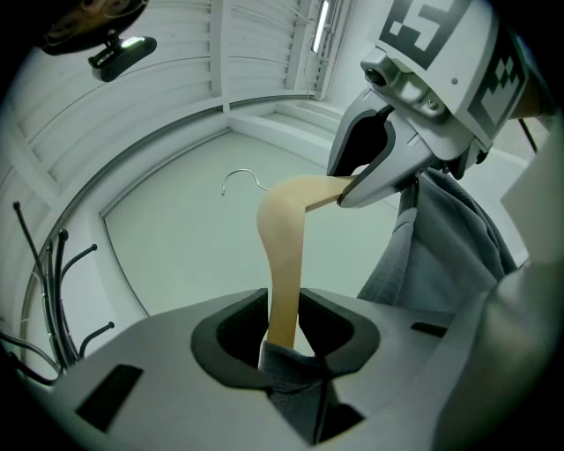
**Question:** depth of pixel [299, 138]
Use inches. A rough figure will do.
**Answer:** approx. 44in

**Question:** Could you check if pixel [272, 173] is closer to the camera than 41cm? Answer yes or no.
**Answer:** no

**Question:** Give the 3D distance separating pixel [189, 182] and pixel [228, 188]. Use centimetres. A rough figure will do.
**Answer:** approx. 33cm

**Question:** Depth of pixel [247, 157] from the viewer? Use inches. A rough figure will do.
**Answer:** approx. 43in

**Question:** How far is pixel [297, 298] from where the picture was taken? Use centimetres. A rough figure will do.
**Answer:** approx. 11cm

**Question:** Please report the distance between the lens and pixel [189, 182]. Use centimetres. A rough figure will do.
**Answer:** approx. 85cm

